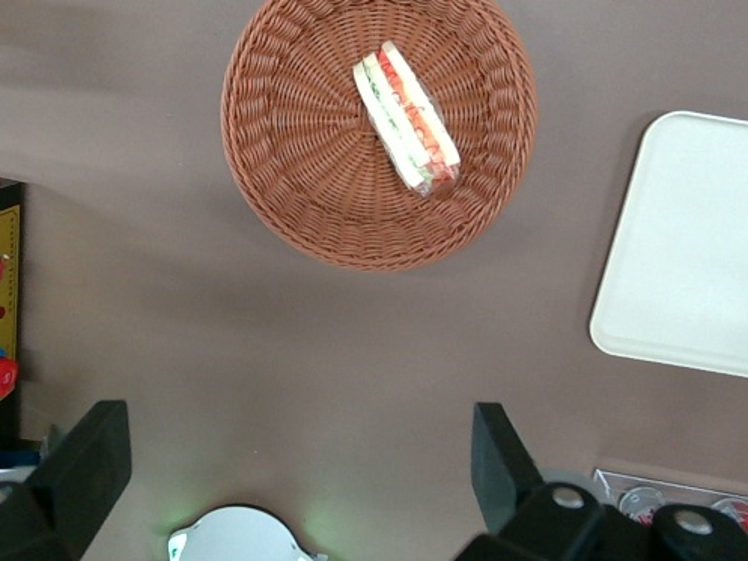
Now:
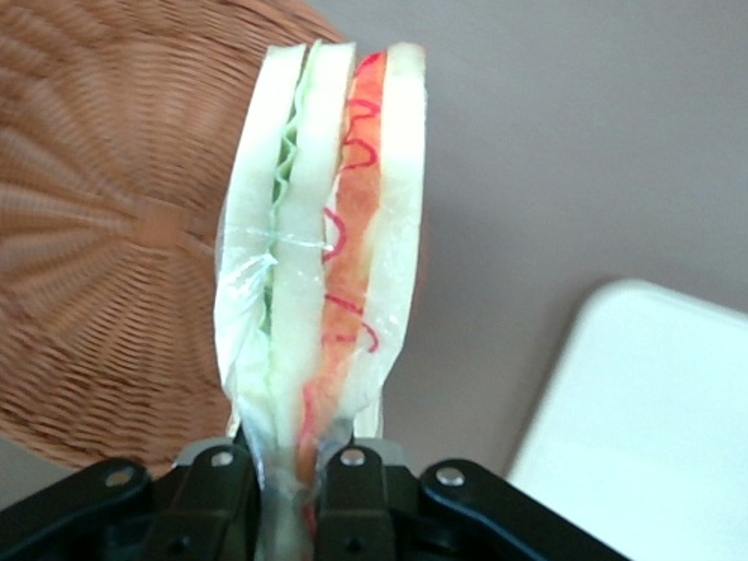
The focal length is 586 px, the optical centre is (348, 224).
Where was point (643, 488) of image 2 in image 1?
[704, 255]
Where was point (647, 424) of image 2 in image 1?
[701, 210]
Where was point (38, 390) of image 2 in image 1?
[316, 228]
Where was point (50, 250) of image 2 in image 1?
[311, 145]
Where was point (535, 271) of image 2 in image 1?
[609, 117]
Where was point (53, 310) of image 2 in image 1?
[315, 182]
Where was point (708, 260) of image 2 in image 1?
[727, 92]
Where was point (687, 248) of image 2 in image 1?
[711, 86]
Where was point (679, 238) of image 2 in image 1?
[705, 80]
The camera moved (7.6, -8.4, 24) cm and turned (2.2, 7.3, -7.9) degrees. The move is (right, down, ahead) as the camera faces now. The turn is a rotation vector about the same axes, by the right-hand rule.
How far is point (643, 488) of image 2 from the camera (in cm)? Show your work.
Same point in image 1: (704, 255)
Lens distortion: small
Corrected for the turn = (704, 255) rotated by (-2.2, -7.3, 7.9) degrees = (602, 316)
Disparity in y = 316 − 488 = -172 px
Pixels from centre = 316 − 224 = 92 px
Depth = (focal length × move down − pixels from centre × move ahead) ÷ disparity = (586 × (-8.4) − 92 × 24) ÷ (-172) = (-4922.4 − 2208) ÷ (-172) = -7130.4 ÷ (-172) = 41.5 cm
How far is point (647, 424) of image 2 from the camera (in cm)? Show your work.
Same point in image 1: (701, 210)
Lens distortion: small
Corrected for the turn = (701, 210) rotated by (-2.2, -7.3, 7.9) degrees = (604, 273)
Disparity in y = 273 − 424 = -151 px
Pixels from centre = 273 − 224 = 49 px
Depth = (focal length × move down − pixels from centre × move ahead) ÷ disparity = (586 × (-8.4) − 49 × 24) ÷ (-151) = (-4922.4 − 1176) ÷ (-151) = -6098.4 ÷ (-151) = 40.4 cm
